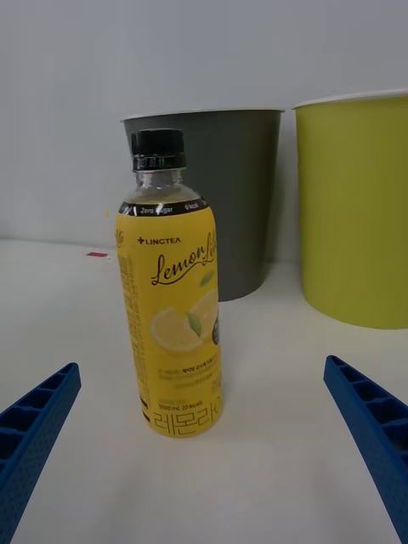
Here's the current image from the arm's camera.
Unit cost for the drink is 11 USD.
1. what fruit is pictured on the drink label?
Cut lemons with green leaves are printed on it.
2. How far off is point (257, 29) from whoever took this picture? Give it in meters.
0.448
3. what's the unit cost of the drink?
It's 11 USD.
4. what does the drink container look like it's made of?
It looks like clear plastic with a printed wrap label.
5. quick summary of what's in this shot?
A yellow-labelled drink bottle stands on a white surface between two blue gripper fingers, with a dark gray bin and a yellow-green bin behind it.
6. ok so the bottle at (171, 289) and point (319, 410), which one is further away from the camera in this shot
point (319, 410)
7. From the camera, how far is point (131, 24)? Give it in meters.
0.503
